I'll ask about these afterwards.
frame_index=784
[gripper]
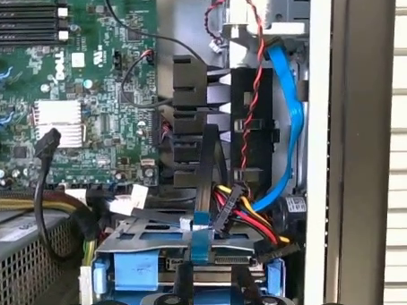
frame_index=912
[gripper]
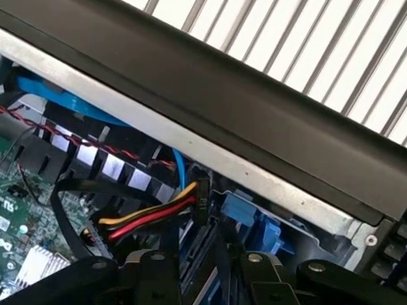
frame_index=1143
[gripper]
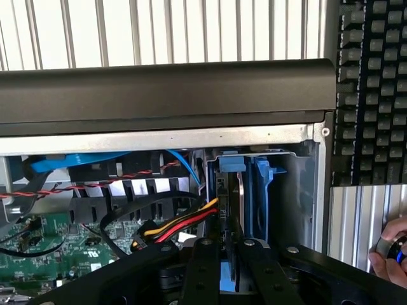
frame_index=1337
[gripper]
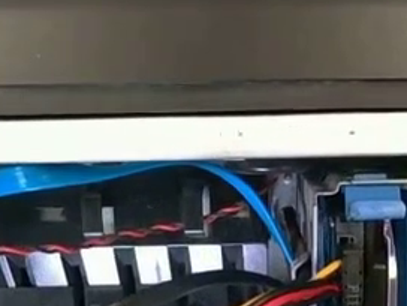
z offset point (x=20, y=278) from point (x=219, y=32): 9.0 centimetres
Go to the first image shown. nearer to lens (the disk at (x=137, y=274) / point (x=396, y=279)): the disk at (x=137, y=274)
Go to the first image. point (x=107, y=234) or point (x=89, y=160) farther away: point (x=89, y=160)
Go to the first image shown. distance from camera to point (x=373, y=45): 19.3 centimetres
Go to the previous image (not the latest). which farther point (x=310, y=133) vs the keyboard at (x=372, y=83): the keyboard at (x=372, y=83)
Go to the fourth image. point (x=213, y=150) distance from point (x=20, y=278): 12.5 centimetres
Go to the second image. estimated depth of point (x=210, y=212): 18.1 centimetres
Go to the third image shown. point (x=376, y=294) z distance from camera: 7.2 centimetres
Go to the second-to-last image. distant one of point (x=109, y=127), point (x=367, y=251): point (x=367, y=251)
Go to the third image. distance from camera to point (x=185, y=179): 22.1 centimetres
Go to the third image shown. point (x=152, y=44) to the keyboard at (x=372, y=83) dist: 25.8 centimetres
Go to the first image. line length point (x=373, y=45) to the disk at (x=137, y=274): 18.3 centimetres
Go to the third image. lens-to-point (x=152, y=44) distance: 30.3 centimetres
